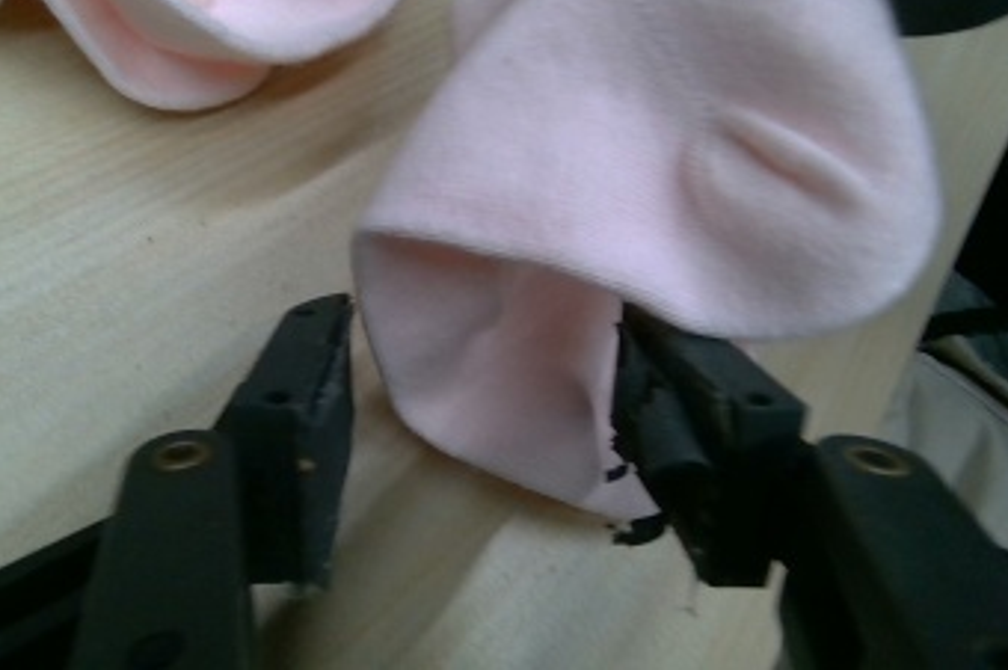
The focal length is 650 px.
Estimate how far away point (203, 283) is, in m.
0.114
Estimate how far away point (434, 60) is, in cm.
15.8
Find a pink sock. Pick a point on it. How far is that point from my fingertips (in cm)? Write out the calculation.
Where the fingertips would meet: at (484, 357), depth: about 11.4 cm
Pink sock: at (668, 155), depth: about 7.4 cm
Ahead = object depth - fingertip depth = 7.4 - 11.4 = -4.0 cm
Right of the fingertips: about 1.8 cm
Down from the fingertips: about -2.6 cm
Total distance = sqrt(ahead^2 + right^2 + down^2) = sqrt((-4.0)^2 + 1.8^2 + (-2.6)^2) = 5.1 cm
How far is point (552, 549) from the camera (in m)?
0.115
